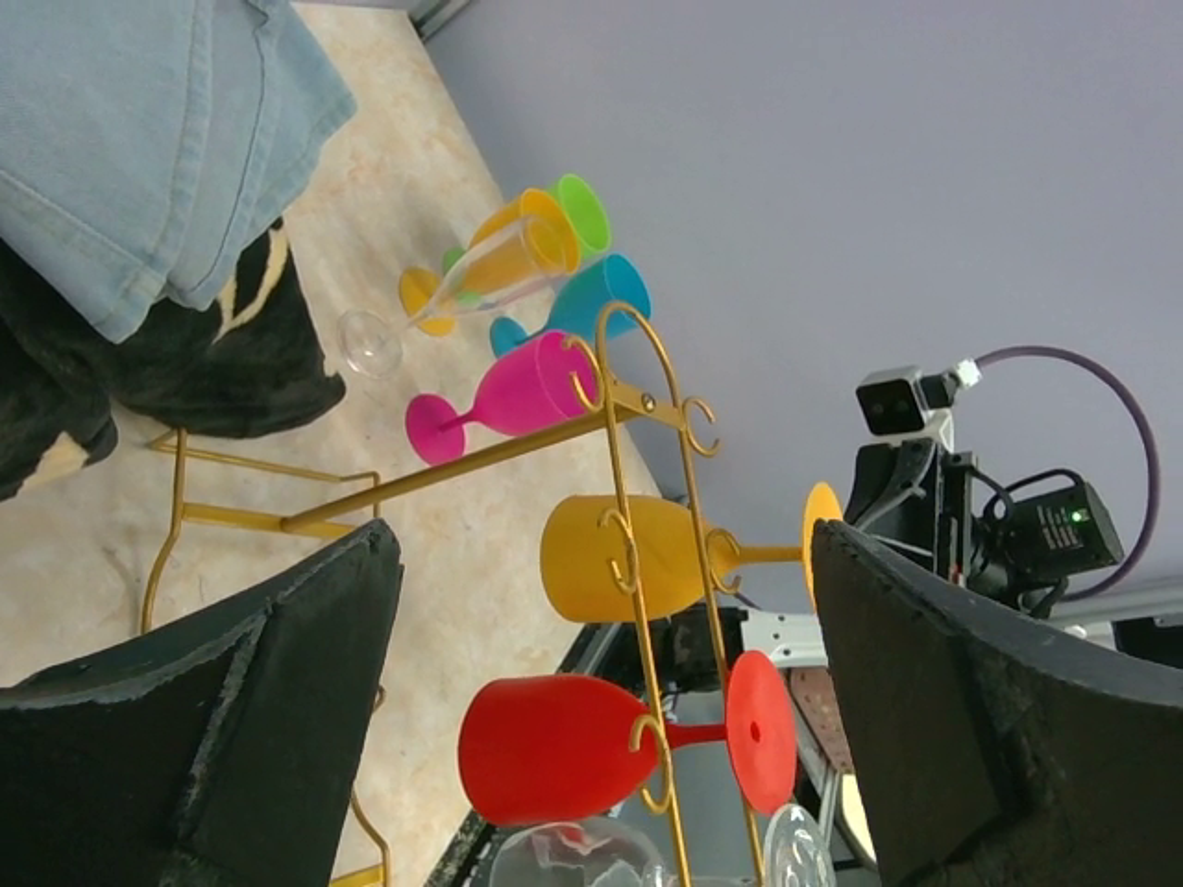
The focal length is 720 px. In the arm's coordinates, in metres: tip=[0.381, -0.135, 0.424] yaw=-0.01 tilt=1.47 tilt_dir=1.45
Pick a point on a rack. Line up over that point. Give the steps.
Rack: at (618, 401)
Where the gripper would land: (13, 740)
Error right in the picture ≈ 0.105 m
Error up in the picture ≈ 0.127 m
Picture right, in the arm's axes = (cos(yaw), sin(yaw)) = (cos(-0.01), sin(-0.01)) = (1.000, -0.010)
Picture up, in the arm's axes = (-sin(yaw), cos(yaw)) = (0.010, 1.000)
Move = error right · picture right + error up · picture up = 0.105 · (1.000, -0.010) + 0.127 · (0.010, 1.000) = (0.106, 0.126) m
Goal = tip + move = (0.381, -0.135) + (0.106, 0.126) = (0.487, -0.009) m
Distance to move = √(0.106² + 0.126²) = 0.165 m
Lined up to begin with (within 0.02 m)? 0.165 ≥ 0.02, so no
